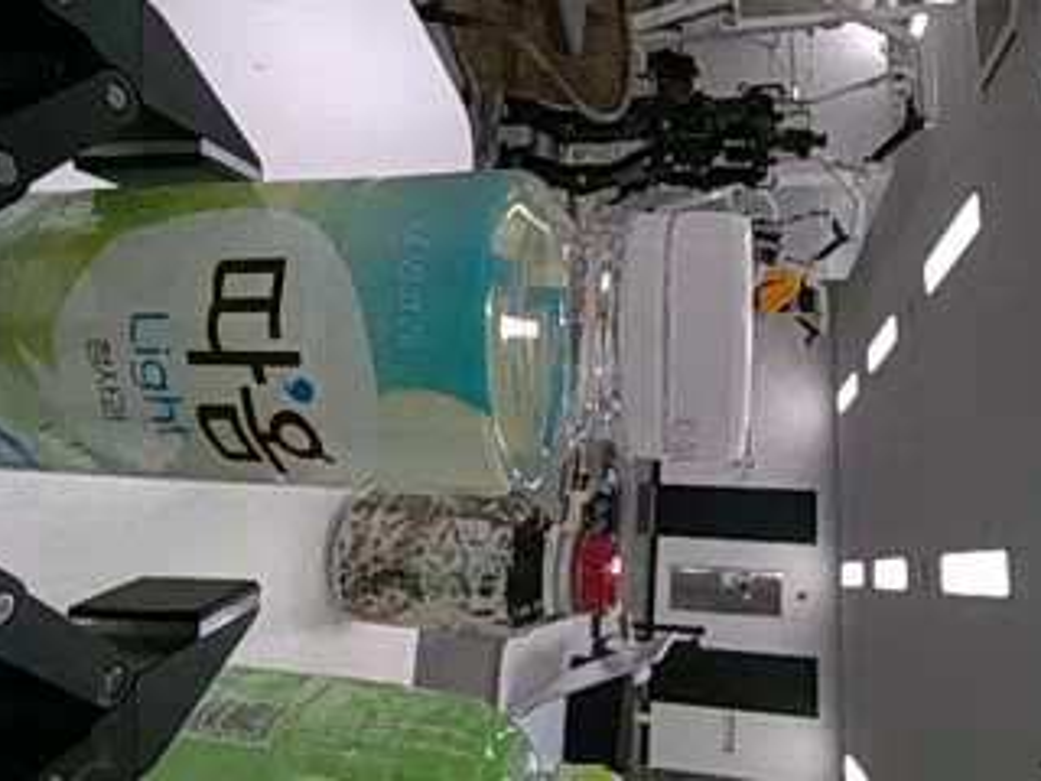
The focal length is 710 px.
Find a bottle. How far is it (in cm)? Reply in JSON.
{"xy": [307, 333], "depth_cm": 10.1}
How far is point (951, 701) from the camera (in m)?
4.79
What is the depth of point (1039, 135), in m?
4.08
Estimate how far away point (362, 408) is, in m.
0.10
